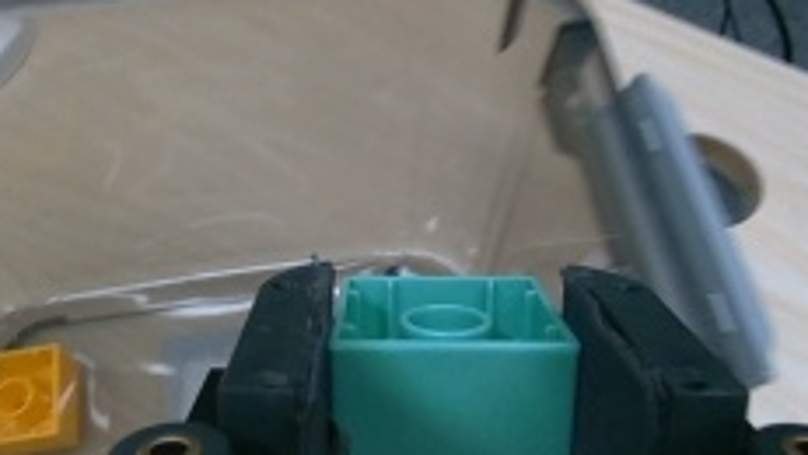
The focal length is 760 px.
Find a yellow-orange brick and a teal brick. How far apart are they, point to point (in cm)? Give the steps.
Yellow-orange brick: at (19, 397), depth ≈ 26.0 cm
Teal brick: at (449, 404), depth ≈ 9.0 cm
Offset across the image ≈ 13.5 cm
Depth offset = 26.0 - 9.0 = 17.0 cm
Distance = √(offset across the image² + depth offset²) = √(13.5² + 17.0²) = 21.7 cm
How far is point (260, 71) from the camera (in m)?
0.229
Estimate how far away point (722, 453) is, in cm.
7.2
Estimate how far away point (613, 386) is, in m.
0.080
